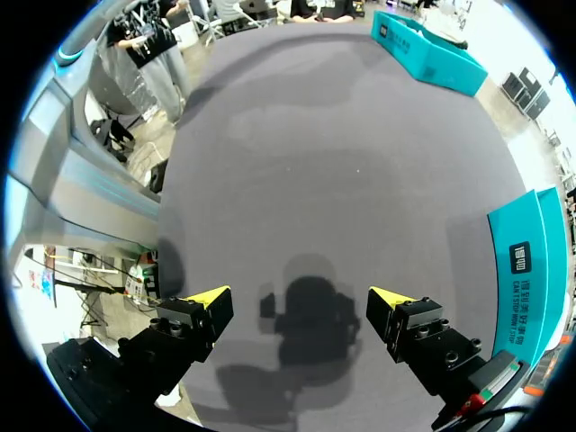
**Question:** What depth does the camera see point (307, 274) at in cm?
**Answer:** 24.9 centimeters

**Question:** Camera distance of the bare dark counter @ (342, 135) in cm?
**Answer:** 30.3 centimeters

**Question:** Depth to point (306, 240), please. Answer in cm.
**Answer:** 26.1 centimeters

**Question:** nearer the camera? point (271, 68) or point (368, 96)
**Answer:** Point (368, 96)

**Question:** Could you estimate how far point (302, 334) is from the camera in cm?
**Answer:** 22.7 centimeters

